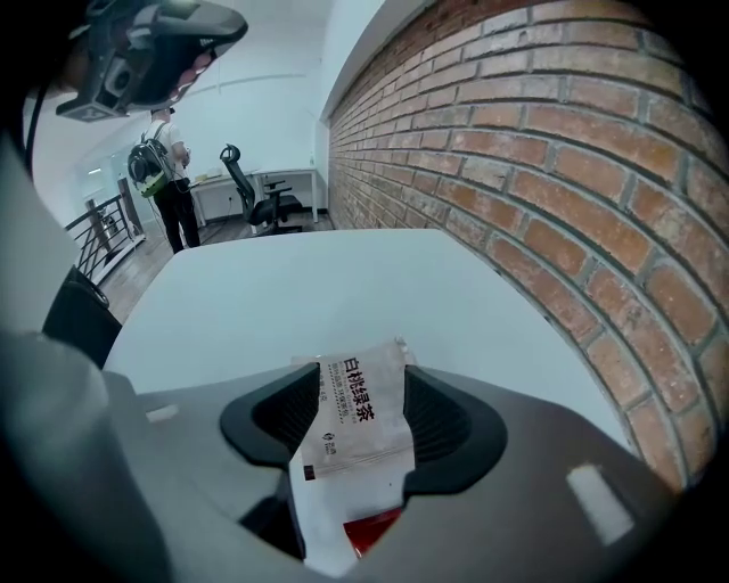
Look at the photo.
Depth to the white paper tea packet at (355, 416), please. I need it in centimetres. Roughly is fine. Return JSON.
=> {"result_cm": 10}
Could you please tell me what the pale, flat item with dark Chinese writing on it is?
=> It is a small packet of white peach green tea.
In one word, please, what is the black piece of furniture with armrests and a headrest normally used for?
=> Sitting
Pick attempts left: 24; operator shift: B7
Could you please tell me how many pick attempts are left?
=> 24 pick attempts
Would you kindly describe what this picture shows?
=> A gripper is positioned over a table beside a brick wall, with a person standing further back in the room.
